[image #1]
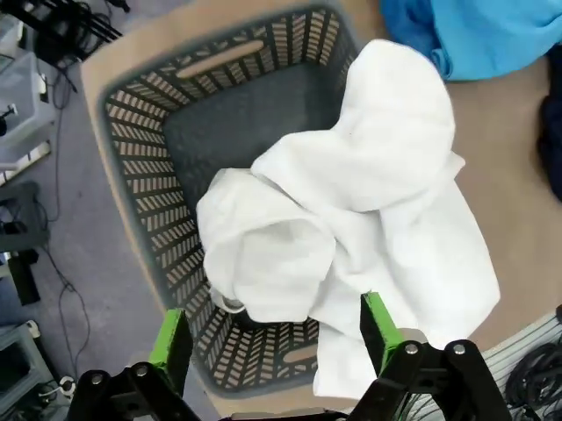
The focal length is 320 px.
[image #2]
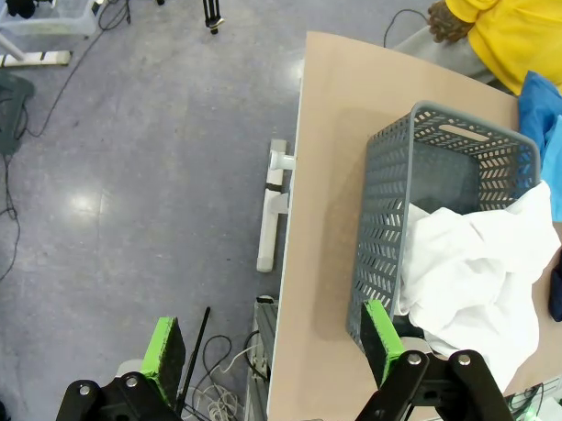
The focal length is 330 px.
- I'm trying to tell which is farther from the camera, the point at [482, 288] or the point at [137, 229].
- Between the point at [137, 229] and the point at [482, 288], the one that lies farther from the camera is the point at [137, 229].
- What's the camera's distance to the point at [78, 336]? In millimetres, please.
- The point at [78, 336] sits 1177 mm from the camera.
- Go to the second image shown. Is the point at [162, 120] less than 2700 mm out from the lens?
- Yes
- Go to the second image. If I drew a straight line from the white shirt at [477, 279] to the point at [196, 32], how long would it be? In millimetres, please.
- From the white shirt at [477, 279] to the point at [196, 32] it is 1362 mm.
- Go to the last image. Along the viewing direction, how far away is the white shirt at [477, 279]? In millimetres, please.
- In camera coordinates, the white shirt at [477, 279] has a depth of 328 mm.
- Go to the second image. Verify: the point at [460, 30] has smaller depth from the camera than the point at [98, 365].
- Yes
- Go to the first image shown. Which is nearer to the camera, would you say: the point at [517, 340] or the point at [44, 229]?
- Comparing how far the point at [517, 340] and the point at [44, 229] are from the camera, the nearer is the point at [517, 340].
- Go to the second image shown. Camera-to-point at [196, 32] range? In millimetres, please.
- Relative to the camera, the point at [196, 32] sits at a depth of 1236 mm.
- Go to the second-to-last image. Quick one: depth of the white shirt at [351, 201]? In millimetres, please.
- Measured from the camera, the white shirt at [351, 201] is 227 mm away.
